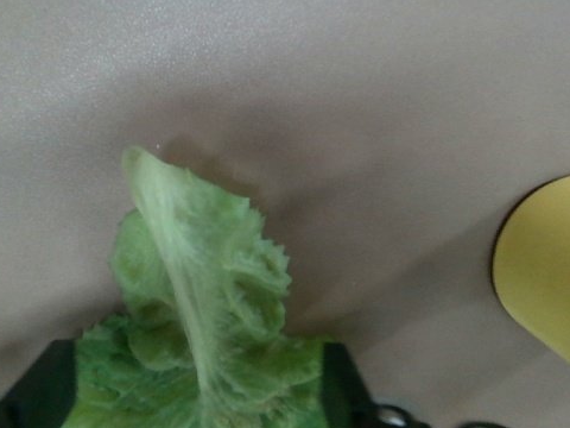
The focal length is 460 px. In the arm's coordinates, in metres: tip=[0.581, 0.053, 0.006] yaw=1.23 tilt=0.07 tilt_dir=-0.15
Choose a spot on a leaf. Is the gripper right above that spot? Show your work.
Leaf: pixel (195, 308)
Where the gripper would land: (202, 357)
Error right in the picture: about -0.001 m
Error up in the picture: about 0.024 m
Picture right, in the arm's axes = (cos(yaw), sin(yaw)) = (cos(1.23), sin(1.23)) = (0.334, 0.942)
Picture up, in the arm's axes = (-sin(yaw), cos(yaw)) = (-0.942, 0.334)
Move = error right * picture right + error up * picture up = -0.001 * (0.334, 0.942) + 0.024 * (-0.942, 0.334) = (-0.023, 0.007) m
Goal = tip + move = (0.581, 0.053) + (-0.023, 0.007) = (0.558, 0.060) m
Length of the move = sqrt((-0.023)^2 + 0.007^2) = 0.024 m
Lined up (within 0.02 m)? 0.024 >= 0.02, so no
